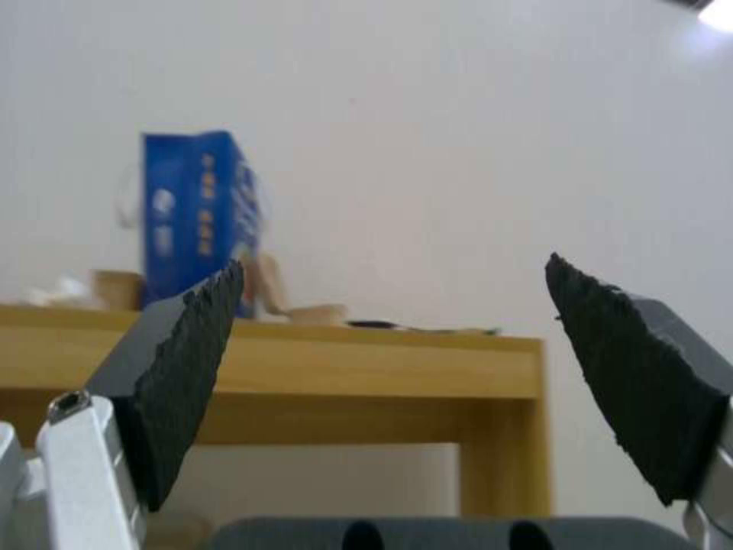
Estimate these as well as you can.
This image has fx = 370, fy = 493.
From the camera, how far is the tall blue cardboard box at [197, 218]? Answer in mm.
About 714 millimeters
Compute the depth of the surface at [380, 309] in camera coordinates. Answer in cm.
About 112.8 centimeters
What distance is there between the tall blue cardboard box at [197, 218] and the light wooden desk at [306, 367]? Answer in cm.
About 31.7 centimeters
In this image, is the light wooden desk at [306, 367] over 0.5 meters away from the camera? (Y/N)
Y
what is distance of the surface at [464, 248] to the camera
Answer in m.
About 1.207 meters
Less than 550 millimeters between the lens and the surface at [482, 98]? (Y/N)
N
